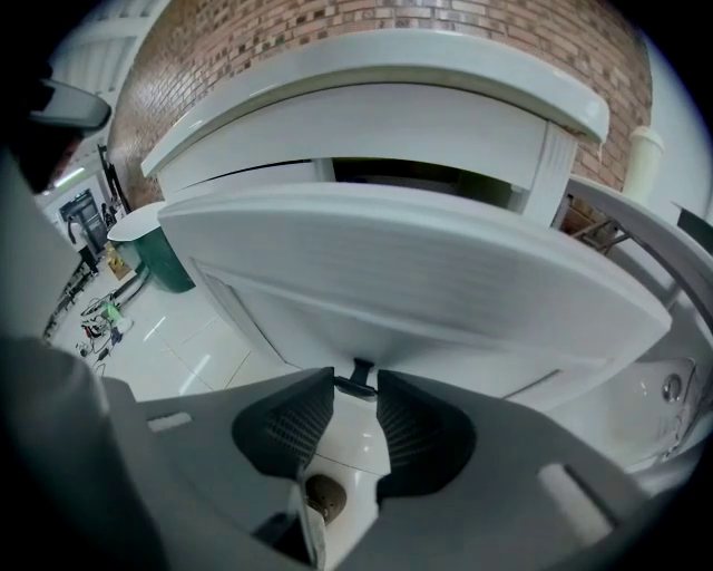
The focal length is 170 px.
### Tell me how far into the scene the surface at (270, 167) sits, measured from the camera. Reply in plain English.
From the lens, the surface at (270, 167) is about 0.215 meters away.

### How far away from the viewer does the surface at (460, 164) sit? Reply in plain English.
The scene depth at the surface at (460, 164) is 0.150 meters.

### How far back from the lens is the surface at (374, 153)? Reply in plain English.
In camera coordinates, the surface at (374, 153) has a depth of 0.172 meters.

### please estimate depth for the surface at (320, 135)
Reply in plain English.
The surface at (320, 135) lies at roughly 0.170 meters from the camera.

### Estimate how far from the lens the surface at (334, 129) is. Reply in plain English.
The surface at (334, 129) has a depth from the camera of 0.162 meters.

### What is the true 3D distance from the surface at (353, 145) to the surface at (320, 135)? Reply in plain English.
The straight-line distance between the surface at (353, 145) and the surface at (320, 135) is 0.048 meters.

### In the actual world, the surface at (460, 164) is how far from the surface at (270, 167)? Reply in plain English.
Going straight from the surface at (460, 164) to the surface at (270, 167) covers 0.268 meters.

